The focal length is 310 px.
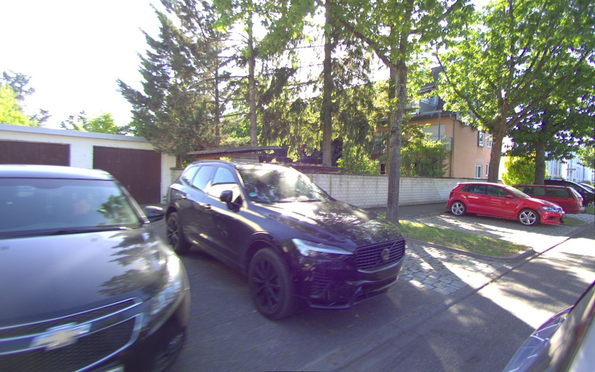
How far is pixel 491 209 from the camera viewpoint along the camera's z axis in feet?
39.5

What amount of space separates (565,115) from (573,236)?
15.7 m

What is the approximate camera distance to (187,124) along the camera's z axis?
1156cm

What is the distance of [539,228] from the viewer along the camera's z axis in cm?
1010

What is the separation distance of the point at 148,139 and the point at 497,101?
14.5 meters

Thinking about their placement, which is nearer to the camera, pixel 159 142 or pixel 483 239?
pixel 483 239

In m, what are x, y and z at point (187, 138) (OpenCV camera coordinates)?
(-4.03, -1.63, 11.70)

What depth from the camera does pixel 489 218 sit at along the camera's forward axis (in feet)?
39.6

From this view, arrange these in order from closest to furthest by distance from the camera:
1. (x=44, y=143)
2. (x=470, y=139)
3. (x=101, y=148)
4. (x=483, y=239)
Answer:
(x=483, y=239)
(x=44, y=143)
(x=101, y=148)
(x=470, y=139)

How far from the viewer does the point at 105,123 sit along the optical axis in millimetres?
17683

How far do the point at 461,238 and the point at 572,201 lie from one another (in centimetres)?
1066

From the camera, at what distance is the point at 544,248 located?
24.0 ft

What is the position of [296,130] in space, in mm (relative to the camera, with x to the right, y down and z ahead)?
(148, -2316, 14144)

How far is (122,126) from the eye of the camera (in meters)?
18.6

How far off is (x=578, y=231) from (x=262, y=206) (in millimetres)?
11593

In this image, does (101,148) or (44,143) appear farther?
(101,148)

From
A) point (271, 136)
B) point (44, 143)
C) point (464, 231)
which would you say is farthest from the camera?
point (271, 136)

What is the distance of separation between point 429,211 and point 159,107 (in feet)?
36.8

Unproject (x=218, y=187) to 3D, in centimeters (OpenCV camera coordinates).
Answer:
(-110, 6, 453)

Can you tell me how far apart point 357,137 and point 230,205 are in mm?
9158

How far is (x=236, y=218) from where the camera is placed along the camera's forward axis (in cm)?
383

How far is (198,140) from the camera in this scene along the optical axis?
40.1 feet

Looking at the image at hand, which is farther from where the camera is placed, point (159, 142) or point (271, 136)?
point (271, 136)
